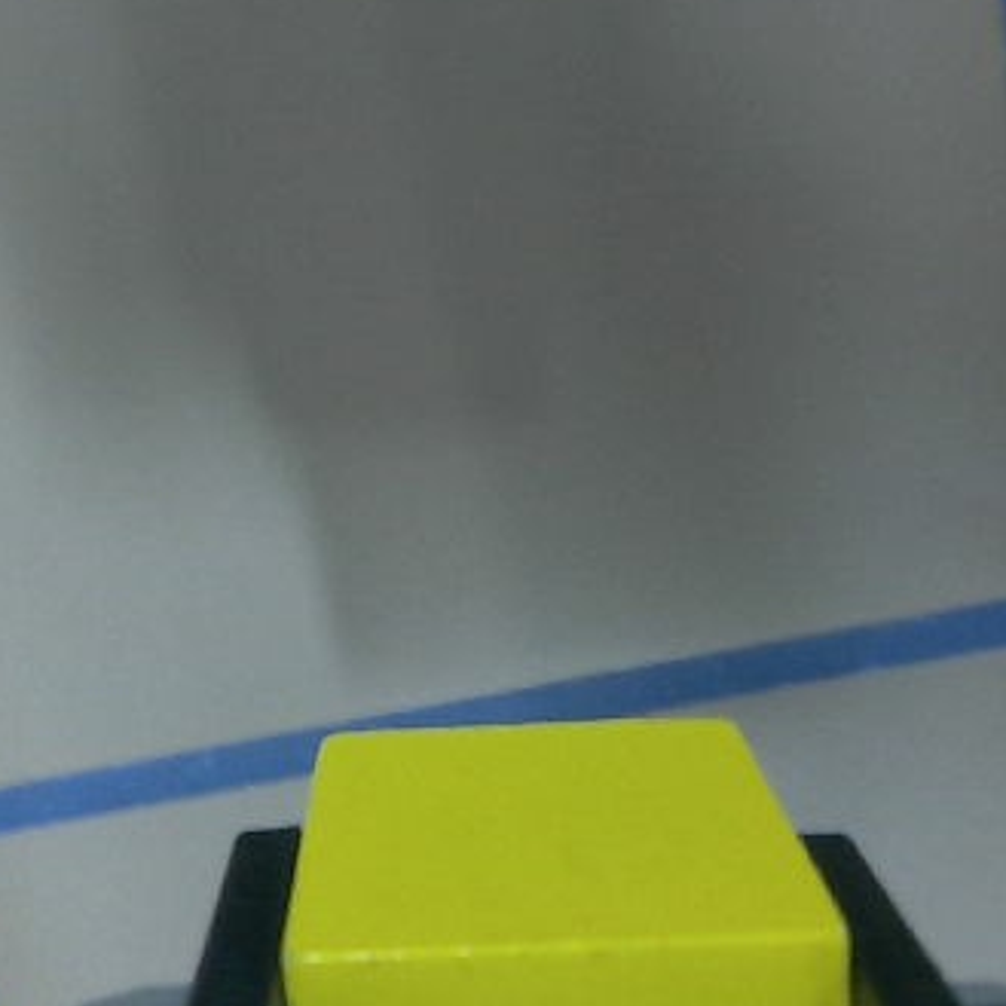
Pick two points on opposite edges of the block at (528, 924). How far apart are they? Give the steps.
Real size ≈ 5.1 cm
Edges: (288, 924), (842, 924)
Apparent size = 842 - 288 = 554 px
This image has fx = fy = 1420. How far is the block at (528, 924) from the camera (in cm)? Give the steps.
Depth = focal length · real size / apparent size = 1420 · 5.1 / 554 = 13.1 cm
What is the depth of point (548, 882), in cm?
13.3
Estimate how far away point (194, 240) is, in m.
0.27
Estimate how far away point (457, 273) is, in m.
0.27
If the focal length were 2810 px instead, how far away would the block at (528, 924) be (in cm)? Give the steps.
Depth = focal length · real size / apparent size = 2810 · 5.1 / 554 = 25.9 cm
